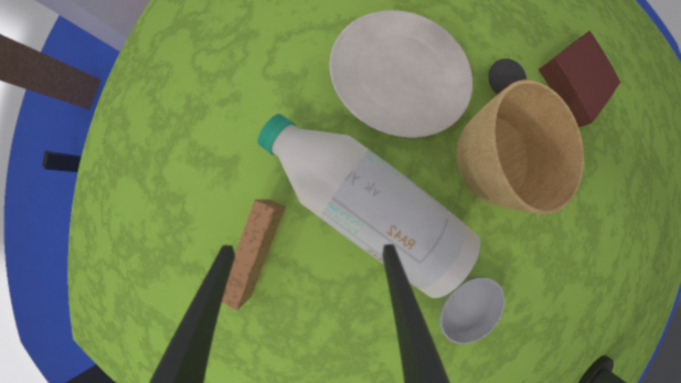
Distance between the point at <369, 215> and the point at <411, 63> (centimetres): 15.5
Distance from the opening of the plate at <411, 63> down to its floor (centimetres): 1.1
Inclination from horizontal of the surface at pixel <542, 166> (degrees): 84
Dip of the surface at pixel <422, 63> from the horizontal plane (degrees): 0
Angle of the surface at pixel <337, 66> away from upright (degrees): 61
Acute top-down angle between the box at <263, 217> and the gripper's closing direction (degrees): 66
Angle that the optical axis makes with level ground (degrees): 88
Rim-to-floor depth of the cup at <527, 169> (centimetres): 7.1
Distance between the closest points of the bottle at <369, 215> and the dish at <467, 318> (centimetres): 2.2
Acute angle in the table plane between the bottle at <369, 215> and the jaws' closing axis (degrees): 37
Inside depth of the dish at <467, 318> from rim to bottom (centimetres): 1.7
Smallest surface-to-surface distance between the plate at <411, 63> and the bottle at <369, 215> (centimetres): 2.3
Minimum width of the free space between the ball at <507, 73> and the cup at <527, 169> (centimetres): 1.2
